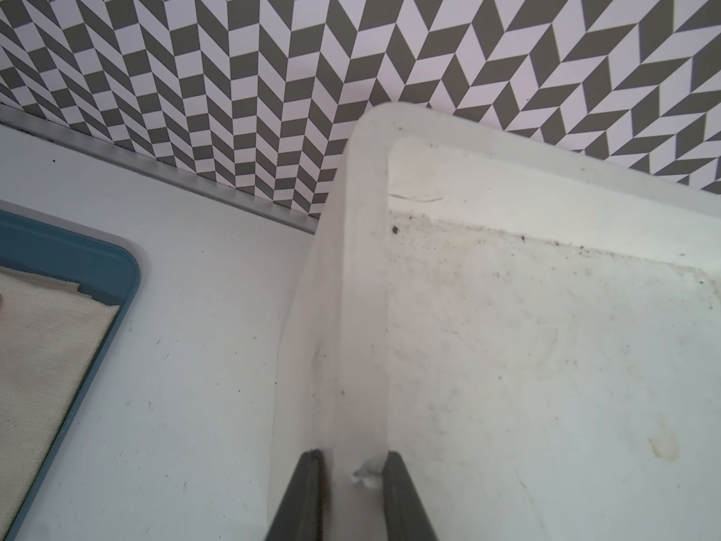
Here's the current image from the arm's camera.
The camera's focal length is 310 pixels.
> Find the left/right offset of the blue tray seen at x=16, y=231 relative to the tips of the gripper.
Left by 321 mm.
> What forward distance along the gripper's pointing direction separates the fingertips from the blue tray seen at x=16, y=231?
About 233 mm.
